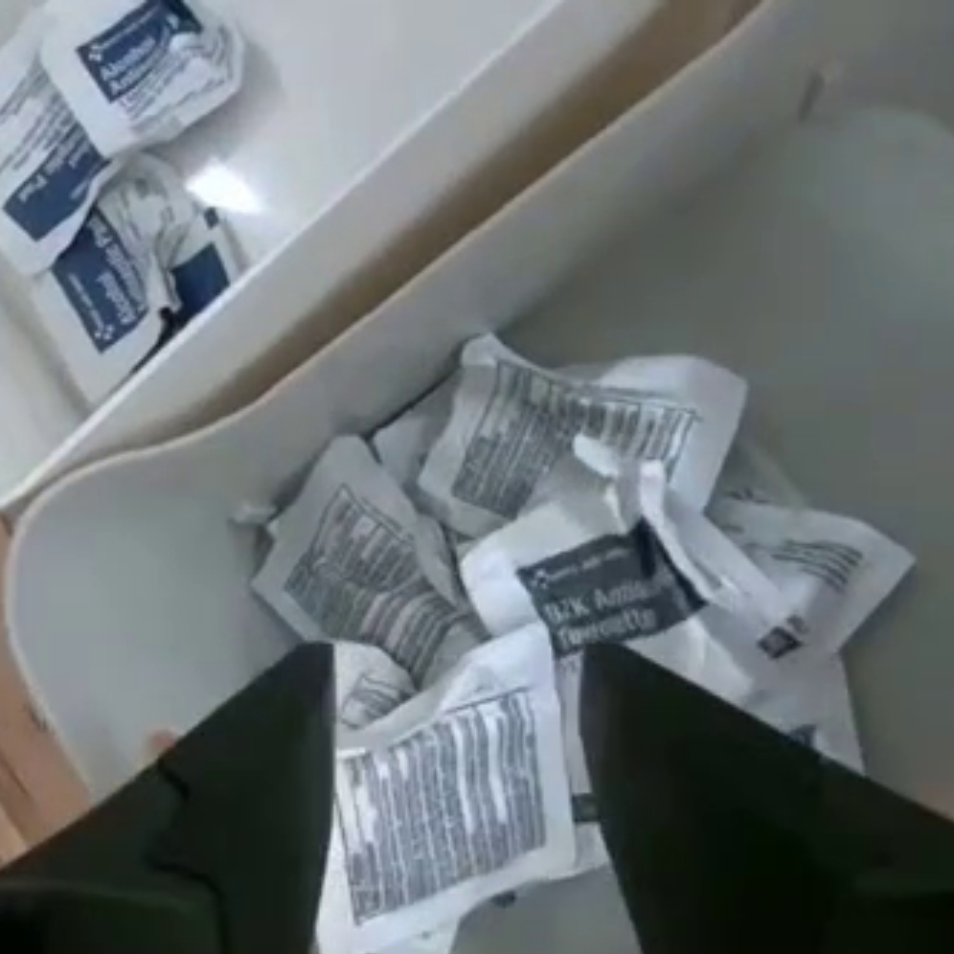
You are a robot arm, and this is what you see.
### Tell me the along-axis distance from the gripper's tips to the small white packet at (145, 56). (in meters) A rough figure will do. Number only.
0.15

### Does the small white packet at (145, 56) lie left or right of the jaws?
left

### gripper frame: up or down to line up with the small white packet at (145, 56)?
up

